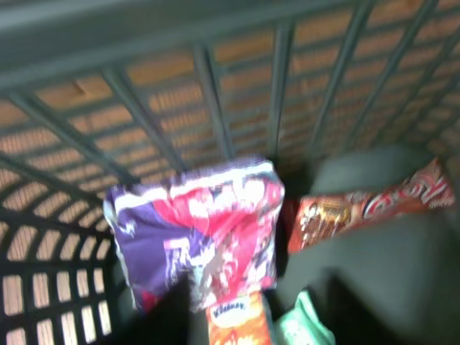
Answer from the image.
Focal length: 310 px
end effector aim correction toward the orange-red packet at 237,317: 0.6 inches to the left, then 5.6 inches down.
the green packet at 300,329 left-right relation to gripper: Right.
L/R offset from the gripper to the red snack packet at 319,217: 2.3 inches to the right.
the red snack packet at 319,217 camera distance: 11.6 inches.
